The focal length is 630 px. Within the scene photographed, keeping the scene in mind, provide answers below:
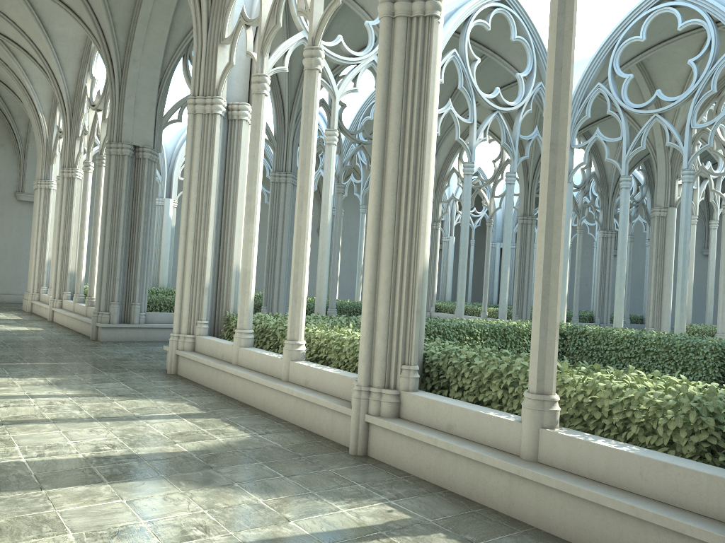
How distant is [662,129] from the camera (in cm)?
1673

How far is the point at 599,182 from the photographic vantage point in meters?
23.3

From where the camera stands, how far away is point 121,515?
12.3 feet

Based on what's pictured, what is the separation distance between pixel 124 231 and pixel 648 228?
68.2 ft

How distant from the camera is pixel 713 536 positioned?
121 inches

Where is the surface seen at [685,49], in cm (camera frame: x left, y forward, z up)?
(-775, 1505, 534)

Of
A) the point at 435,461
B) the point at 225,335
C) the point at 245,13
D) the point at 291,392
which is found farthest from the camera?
the point at 225,335

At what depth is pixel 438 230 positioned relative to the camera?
24.3 m

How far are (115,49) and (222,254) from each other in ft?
19.9

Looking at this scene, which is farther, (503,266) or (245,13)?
(503,266)

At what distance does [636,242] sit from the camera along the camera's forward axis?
102 ft

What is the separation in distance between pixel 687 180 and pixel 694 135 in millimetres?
5606

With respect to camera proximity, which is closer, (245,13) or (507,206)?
(245,13)

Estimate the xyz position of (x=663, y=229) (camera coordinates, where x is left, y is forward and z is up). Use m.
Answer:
(-8.12, 16.93, 1.14)

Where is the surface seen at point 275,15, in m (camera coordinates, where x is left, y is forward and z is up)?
(1.08, 7.78, 3.18)

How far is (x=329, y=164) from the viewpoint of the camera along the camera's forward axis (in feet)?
34.9

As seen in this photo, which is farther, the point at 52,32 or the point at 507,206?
the point at 52,32

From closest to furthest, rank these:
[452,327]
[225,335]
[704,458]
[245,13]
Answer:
[704,458] < [245,13] < [225,335] < [452,327]

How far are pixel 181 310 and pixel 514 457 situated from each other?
6.16m

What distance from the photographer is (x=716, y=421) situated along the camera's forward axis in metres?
3.87

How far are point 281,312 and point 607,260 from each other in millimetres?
13876

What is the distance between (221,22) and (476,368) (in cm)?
661

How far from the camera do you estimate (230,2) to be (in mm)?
8980
